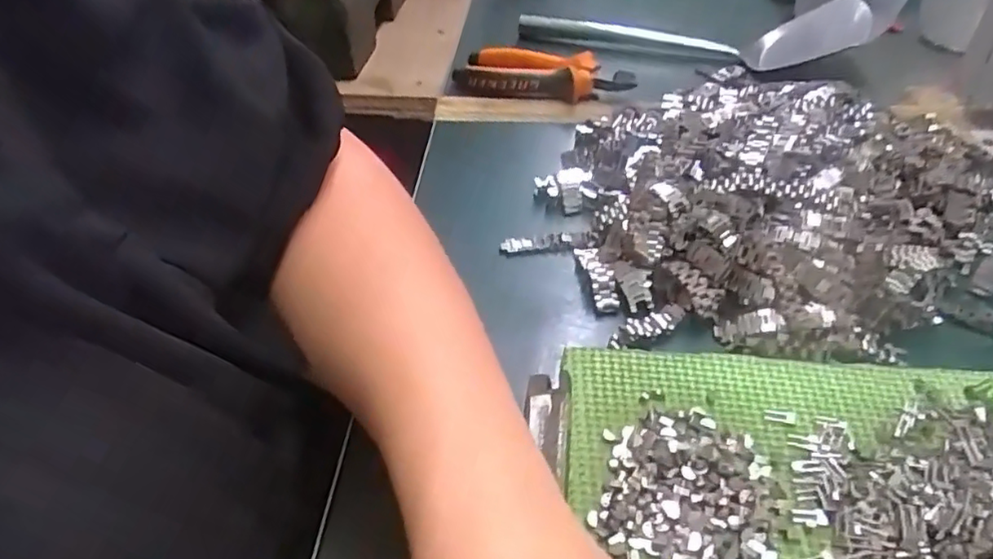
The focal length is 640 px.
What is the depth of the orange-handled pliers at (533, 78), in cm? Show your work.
Edges: (452, 73), (636, 84)
True size across the line of sight ≈ 15.4 cm
Apparent size = √((636 − 452)² + (84 − 73)²) = 184 px
Depth = focal length × true size ÷ apparent size = 640 × 15.4 ÷ 184 = 53.6 cm
